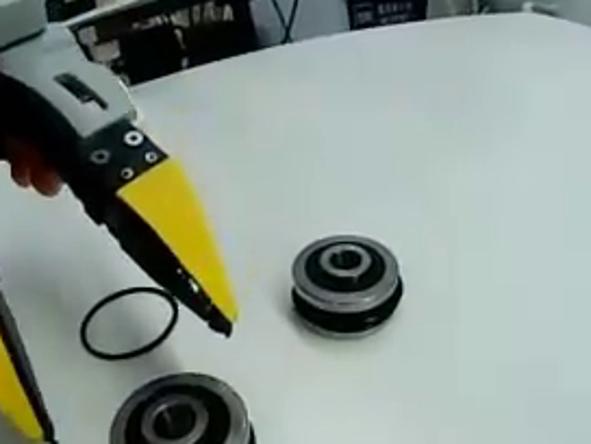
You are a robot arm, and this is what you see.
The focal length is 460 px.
Q: State how much farther from the camera the surface at [346, 125] is than the surface at [442, 268]. Don't use digits.
A: fifteen centimetres
Q: Quick one: depth of the surface at [337, 305]? Don't use digits.
A: sixteen centimetres
Q: Checking: how far is the surface at [544, 347] from my camera right now? Don't use digits.
A: sixteen centimetres
